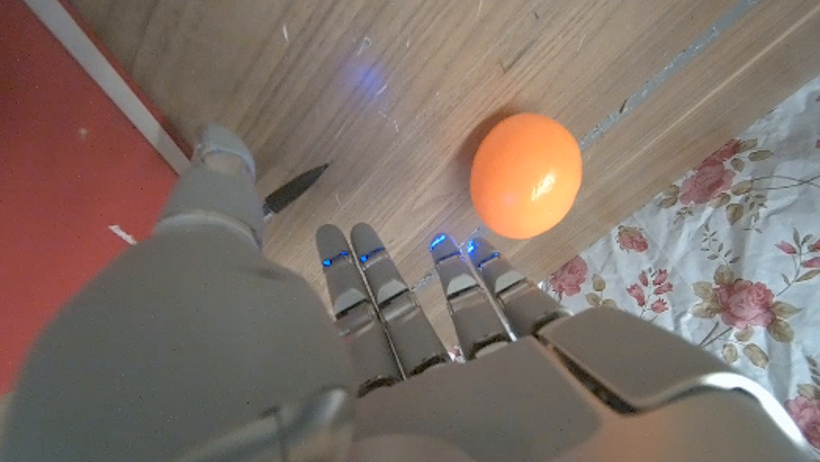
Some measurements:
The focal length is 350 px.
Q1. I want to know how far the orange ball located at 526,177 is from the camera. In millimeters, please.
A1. Around 215 mm

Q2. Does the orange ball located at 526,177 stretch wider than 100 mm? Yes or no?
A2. No

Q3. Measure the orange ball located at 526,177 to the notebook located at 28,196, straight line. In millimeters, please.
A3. Around 221 mm

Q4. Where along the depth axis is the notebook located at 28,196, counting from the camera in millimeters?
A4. Around 118 mm

